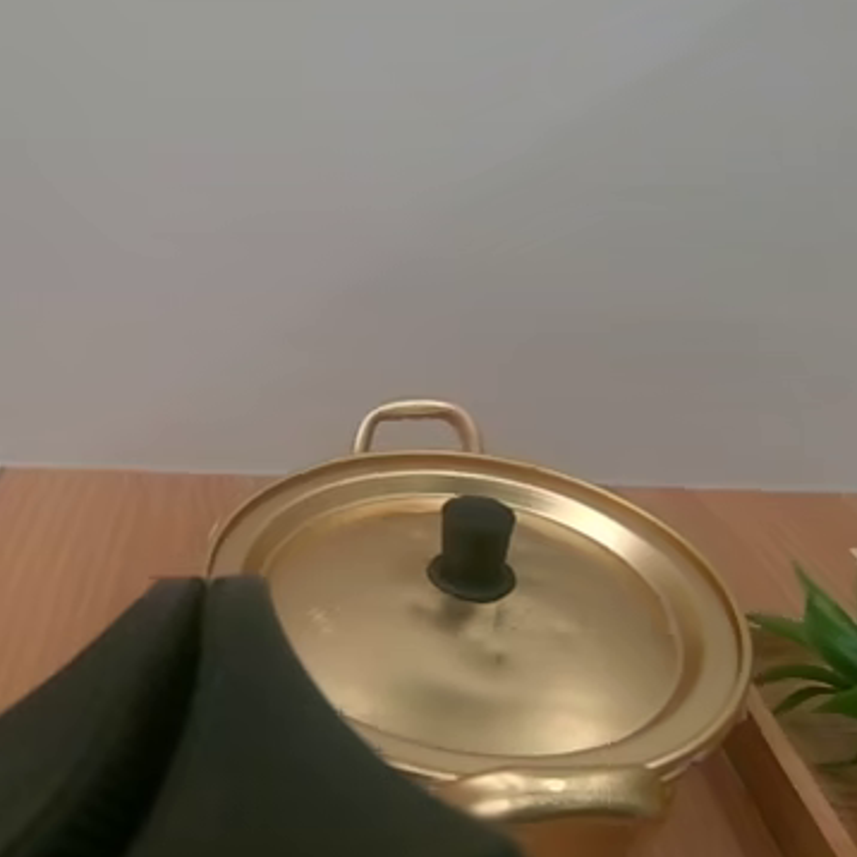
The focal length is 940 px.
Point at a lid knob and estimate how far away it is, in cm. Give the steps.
Position in the image: (475, 573)
Opposite edges: (471, 496), (471, 599)
Span in pixels = 599 - 496 = 103 px
True span ~ 3.2 cm
Depth = focal length * true span / span in pixels = 940 * 3.2 / 103 = 29.2 cm
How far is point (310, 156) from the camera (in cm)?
43.9
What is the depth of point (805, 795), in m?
0.289
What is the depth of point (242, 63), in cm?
42.0
